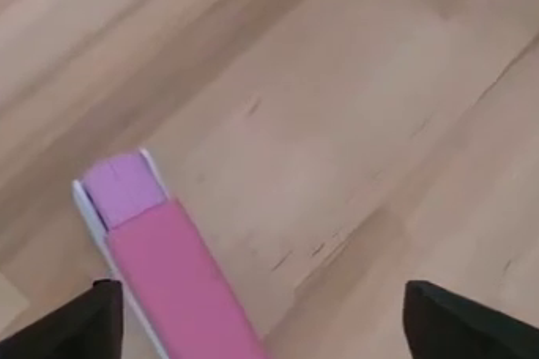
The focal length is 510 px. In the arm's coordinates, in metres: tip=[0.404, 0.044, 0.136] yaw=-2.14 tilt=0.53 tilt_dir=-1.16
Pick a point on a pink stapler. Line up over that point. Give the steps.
Pink stapler: pixel (182, 299)
Going straight down, the gripper lands at: (182, 289)
Gap right in the image ~ 0.000 m
Gap up in the image ~ -0.004 m
Image right, in the arm's axes = (cos(yaw), sin(yaw)) = (cos(-2.14), sin(-2.14)) = (-0.539, -0.842)
Image up, in the arm's axes = (-sin(yaw), cos(yaw)) = (0.842, -0.539)
Move = gap right * image right + gap up * image up = 0.000 * (-0.539, -0.842) + (-0.004) * (0.842, -0.539) = (-0.003, 0.002) m
New position = tip + move = (0.404, 0.044) + (-0.003, 0.002) = (0.401, 0.046) m
Length of the move = sqrt((-0.003)**2 + 0.002**2) = 0.004 m
Lined up already (within 0.02 m)? 0.004 < 0.02, so yes
